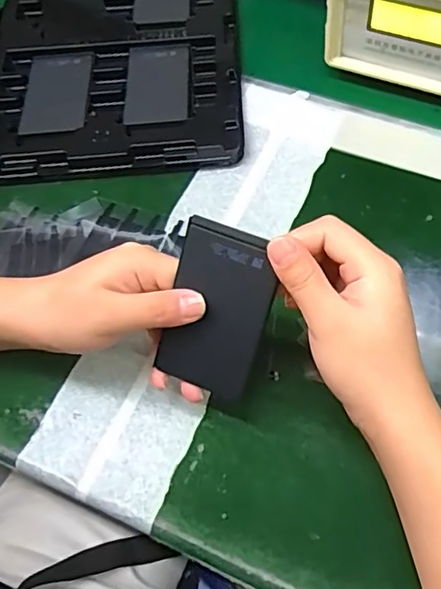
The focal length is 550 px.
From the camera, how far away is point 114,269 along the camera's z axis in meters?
0.300

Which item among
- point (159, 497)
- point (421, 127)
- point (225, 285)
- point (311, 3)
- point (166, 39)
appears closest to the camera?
point (225, 285)

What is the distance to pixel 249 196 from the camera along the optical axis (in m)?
0.420

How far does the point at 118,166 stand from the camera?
0.433 metres

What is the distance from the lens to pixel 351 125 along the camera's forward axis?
44.0 cm

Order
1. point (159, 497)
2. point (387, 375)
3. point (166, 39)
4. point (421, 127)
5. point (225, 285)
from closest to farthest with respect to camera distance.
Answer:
point (387, 375)
point (225, 285)
point (159, 497)
point (421, 127)
point (166, 39)

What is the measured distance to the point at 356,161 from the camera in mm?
424

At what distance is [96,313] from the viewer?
0.293 m

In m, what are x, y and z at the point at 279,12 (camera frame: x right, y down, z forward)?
(0.062, -0.301, 0.559)

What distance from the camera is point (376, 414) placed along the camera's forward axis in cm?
25.5

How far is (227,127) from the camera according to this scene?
1.398 feet

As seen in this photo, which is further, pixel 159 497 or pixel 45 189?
pixel 45 189

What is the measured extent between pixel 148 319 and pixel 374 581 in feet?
0.611

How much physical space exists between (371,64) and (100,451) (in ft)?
1.183

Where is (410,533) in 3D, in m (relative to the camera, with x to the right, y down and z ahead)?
(0.088, 0.109, 0.258)

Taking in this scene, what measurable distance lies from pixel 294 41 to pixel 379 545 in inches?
18.67

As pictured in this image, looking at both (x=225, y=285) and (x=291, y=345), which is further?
(x=291, y=345)

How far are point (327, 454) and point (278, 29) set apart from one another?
17.47 inches

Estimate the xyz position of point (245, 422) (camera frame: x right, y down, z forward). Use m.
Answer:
(0.016, 0.077, 0.347)

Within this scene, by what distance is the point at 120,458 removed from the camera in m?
0.348

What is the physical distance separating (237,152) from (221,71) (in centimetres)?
8.8

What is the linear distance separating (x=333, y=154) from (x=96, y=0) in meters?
0.292

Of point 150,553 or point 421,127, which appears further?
point 150,553
